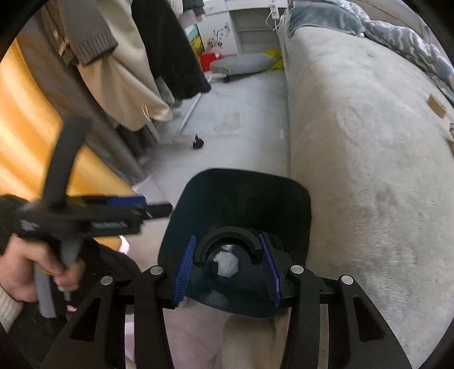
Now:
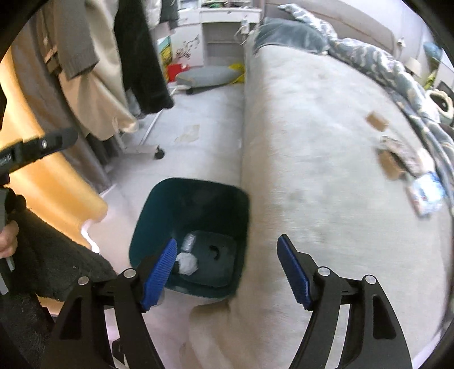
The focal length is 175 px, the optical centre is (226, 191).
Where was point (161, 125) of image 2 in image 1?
[199, 114]
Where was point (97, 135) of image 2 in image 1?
[127, 125]
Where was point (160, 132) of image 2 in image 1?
[198, 121]
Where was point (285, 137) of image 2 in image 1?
[355, 116]
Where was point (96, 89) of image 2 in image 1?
[120, 75]
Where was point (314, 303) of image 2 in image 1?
on the gripper
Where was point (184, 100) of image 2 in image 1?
[222, 88]
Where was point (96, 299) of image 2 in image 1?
on the gripper
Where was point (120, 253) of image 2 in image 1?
[153, 250]
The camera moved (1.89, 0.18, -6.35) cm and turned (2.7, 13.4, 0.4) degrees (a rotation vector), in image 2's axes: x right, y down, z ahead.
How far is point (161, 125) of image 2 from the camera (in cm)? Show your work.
In image 1: (199, 114)
Lens distortion: too large to triangulate
Estimated depth ≈ 91.7 cm
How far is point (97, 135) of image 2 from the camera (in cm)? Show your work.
In image 1: (127, 125)
Lens distortion: too large to triangulate
Estimated depth ≈ 45.6 cm
